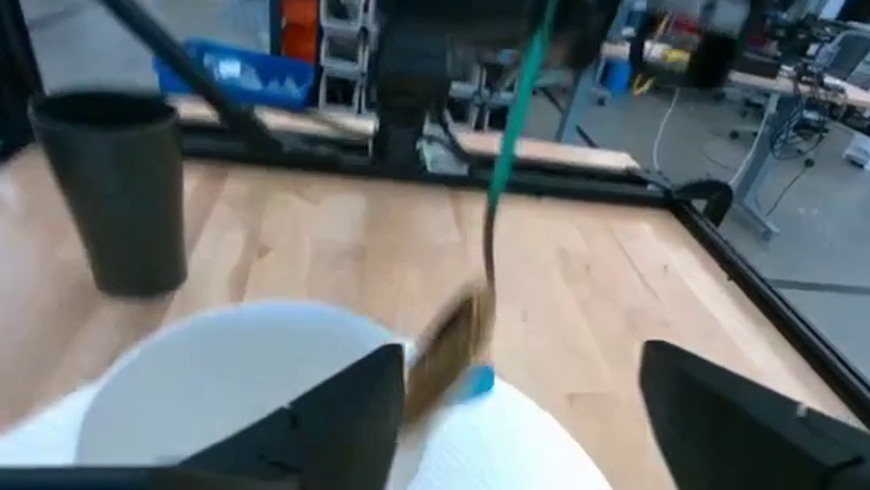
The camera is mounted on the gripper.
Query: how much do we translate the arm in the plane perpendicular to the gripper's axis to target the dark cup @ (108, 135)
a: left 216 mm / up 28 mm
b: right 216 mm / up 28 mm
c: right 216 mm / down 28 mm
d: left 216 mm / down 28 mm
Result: a: left 216 mm / up 28 mm
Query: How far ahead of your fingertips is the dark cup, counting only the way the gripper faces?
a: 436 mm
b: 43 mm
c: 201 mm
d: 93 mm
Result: c: 201 mm
